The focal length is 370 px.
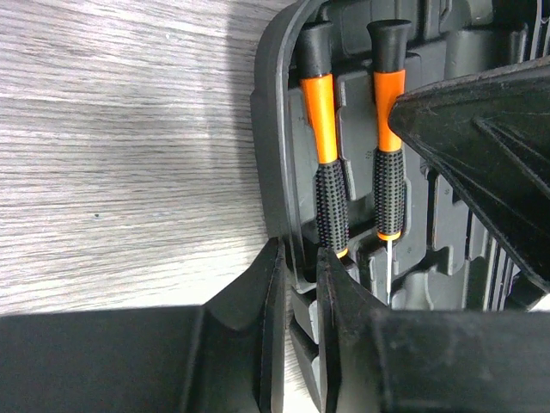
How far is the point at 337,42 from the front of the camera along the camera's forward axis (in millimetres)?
137

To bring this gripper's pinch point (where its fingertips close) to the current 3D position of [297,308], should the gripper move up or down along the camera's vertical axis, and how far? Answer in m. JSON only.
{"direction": "down", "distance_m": 0.027}

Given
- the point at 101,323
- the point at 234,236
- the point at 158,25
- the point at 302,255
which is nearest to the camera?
the point at 101,323

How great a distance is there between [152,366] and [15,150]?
0.109 meters

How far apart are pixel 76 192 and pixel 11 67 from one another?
1.54 inches

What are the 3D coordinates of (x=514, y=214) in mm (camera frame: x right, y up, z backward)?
(76, -3, -110)

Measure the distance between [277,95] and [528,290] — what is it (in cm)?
29.0

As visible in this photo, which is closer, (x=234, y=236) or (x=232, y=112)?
(x=232, y=112)

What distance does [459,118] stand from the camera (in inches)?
4.36

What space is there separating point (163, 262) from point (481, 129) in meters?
0.123

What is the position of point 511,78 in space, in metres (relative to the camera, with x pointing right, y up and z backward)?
(0.064, 0.035, -0.094)

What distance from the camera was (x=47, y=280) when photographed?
132mm

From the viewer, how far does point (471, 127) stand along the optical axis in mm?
109

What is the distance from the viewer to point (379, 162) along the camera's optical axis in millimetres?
152

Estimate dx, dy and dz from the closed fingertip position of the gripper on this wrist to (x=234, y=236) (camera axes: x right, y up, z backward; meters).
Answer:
(-0.028, 0.006, -0.013)

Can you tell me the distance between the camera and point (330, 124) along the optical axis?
0.434ft

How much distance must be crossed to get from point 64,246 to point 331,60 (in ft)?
0.373

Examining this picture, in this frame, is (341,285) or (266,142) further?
(266,142)

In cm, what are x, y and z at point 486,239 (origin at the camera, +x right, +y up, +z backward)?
(13.3, -2.1, -22.1)

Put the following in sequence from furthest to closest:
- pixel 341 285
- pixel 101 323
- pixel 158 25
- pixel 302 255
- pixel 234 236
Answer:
pixel 234 236 → pixel 302 255 → pixel 158 25 → pixel 341 285 → pixel 101 323

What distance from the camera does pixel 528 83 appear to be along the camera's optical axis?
88 millimetres

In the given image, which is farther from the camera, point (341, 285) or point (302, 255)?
point (302, 255)

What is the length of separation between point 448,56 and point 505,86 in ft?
0.279

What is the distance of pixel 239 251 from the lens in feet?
0.545

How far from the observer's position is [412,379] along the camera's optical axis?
30mm

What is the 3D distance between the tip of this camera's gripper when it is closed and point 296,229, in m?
0.017

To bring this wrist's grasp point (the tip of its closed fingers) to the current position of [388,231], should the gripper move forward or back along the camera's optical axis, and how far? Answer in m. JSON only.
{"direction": "forward", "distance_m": 0.019}
